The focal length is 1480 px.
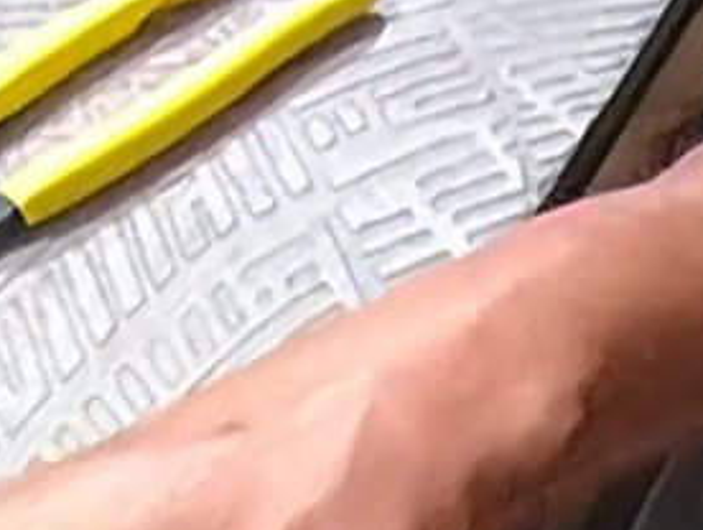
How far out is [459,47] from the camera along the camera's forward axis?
376mm

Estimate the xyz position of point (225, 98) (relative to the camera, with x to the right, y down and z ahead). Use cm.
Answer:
(-3.1, -4.1, 36.9)

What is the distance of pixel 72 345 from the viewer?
0.337 metres

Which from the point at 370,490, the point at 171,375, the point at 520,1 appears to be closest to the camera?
the point at 370,490

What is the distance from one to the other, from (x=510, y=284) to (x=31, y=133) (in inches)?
7.45

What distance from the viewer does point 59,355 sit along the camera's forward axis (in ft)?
1.102

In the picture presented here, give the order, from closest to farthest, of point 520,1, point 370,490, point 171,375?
1. point 370,490
2. point 171,375
3. point 520,1

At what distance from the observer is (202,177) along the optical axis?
358 mm

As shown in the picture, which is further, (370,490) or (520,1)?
(520,1)

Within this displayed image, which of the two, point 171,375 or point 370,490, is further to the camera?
point 171,375

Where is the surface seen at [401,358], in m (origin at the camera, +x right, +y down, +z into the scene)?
(0.007, 0.013, 0.205)

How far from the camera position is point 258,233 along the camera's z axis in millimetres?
349

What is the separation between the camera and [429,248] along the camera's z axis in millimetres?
342

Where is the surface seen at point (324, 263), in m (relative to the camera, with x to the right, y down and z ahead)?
(-0.006, 0.000, 0.341)

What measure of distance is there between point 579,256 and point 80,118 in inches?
7.35

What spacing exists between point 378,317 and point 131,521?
0.152ft

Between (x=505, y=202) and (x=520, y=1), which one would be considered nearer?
(x=505, y=202)

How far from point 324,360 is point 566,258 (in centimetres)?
4.0

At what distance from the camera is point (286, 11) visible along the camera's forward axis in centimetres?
38.4

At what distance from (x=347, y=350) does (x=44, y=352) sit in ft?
0.471

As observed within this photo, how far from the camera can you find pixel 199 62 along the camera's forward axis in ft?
1.236

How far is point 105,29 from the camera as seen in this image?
0.385 metres

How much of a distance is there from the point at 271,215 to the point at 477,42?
0.072 meters
